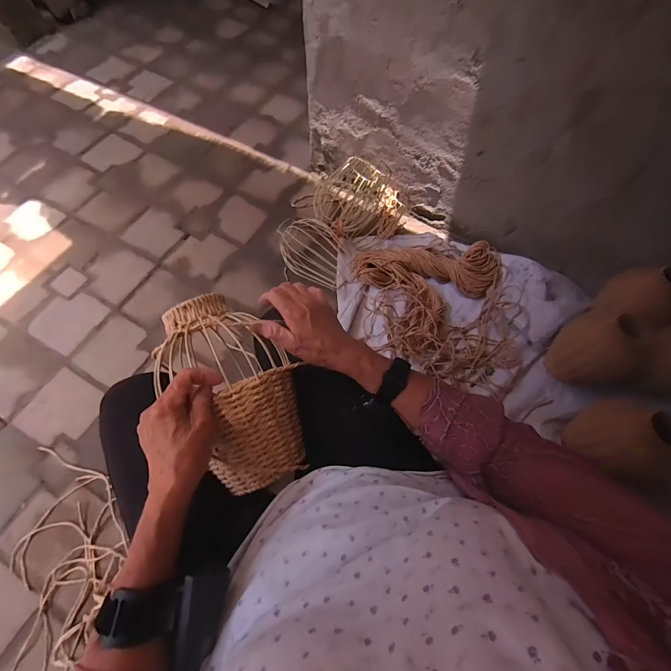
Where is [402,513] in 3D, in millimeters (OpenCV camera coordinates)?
(62, 166, 302)

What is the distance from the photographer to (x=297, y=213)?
1.262 m

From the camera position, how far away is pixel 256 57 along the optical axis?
5.413 ft

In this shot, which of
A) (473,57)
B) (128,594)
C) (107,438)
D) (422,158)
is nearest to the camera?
(128,594)

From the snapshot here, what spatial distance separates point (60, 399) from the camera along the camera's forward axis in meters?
0.917

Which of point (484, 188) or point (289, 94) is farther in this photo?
point (289, 94)

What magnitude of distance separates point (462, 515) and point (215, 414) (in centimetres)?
27.2

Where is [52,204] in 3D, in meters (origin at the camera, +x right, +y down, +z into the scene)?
(-1.065, -0.494, 1.225)

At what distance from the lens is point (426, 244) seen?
3.837 ft

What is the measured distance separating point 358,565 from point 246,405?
203 mm

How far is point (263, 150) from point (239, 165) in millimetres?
129

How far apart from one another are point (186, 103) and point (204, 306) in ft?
5.103

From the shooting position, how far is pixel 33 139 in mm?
1375

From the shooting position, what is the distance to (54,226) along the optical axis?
1188mm

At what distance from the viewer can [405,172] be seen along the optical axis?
1.115 metres

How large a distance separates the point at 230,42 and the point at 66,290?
1.599 m

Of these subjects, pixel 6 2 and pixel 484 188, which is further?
pixel 6 2

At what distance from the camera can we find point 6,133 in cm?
138.9

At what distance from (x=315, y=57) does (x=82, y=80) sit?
1386 mm

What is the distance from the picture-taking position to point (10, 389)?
0.935 m

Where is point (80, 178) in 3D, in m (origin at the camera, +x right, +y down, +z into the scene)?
(-1.015, -0.624, 1.293)

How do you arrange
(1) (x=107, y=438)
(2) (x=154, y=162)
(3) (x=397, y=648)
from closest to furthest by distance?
(3) (x=397, y=648)
(1) (x=107, y=438)
(2) (x=154, y=162)

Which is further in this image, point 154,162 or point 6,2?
point 6,2
